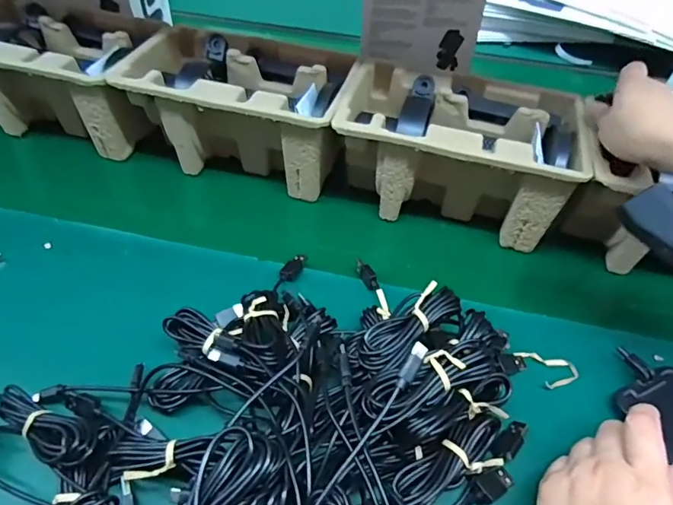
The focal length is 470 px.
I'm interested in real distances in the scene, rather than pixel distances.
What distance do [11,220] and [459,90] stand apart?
1.496ft

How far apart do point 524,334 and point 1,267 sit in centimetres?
46.6

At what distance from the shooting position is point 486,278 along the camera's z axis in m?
0.48

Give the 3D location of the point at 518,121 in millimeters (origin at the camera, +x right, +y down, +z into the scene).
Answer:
(179, -129, 461)

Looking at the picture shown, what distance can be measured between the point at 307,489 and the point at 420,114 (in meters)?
0.34

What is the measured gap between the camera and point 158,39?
0.52m

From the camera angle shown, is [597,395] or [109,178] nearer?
[597,395]

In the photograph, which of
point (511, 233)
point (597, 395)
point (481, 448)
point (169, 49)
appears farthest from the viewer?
point (169, 49)

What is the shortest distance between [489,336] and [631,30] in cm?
63.1

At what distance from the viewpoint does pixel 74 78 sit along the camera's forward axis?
459 mm

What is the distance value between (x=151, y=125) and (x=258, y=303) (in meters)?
0.29

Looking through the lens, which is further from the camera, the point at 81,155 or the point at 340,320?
the point at 81,155

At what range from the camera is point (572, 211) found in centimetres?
46.3

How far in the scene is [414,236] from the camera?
49.2 cm

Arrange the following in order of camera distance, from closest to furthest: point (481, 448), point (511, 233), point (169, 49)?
1. point (481, 448)
2. point (511, 233)
3. point (169, 49)

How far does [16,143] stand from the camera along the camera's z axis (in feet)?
1.86

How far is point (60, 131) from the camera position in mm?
576

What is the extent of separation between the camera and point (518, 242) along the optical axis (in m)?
0.46

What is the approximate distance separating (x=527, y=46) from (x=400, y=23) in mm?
284

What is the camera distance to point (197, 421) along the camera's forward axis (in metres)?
0.34

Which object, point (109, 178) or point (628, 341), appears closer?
point (628, 341)

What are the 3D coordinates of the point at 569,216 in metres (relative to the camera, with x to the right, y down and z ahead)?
(0.233, -0.036, 0.471)

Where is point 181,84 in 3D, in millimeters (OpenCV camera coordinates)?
(-158, -171, 478)
